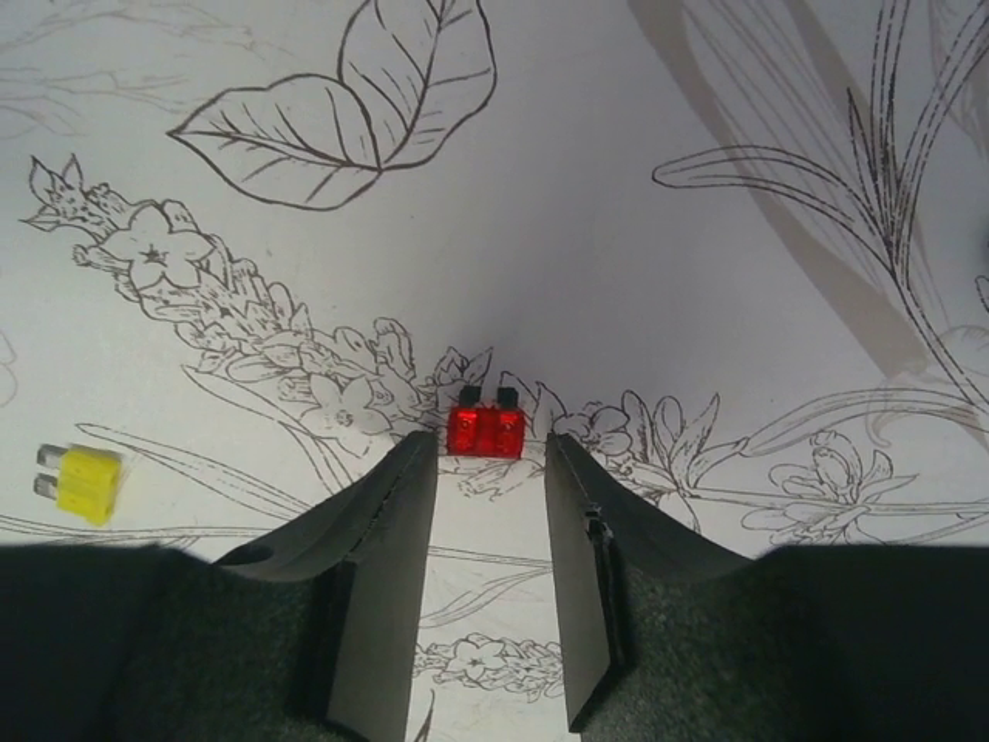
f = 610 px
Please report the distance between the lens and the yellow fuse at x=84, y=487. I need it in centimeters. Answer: 15.1 centimeters
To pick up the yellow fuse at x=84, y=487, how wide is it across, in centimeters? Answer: 2.1 centimeters
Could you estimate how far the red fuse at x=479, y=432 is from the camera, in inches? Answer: 5.8 inches
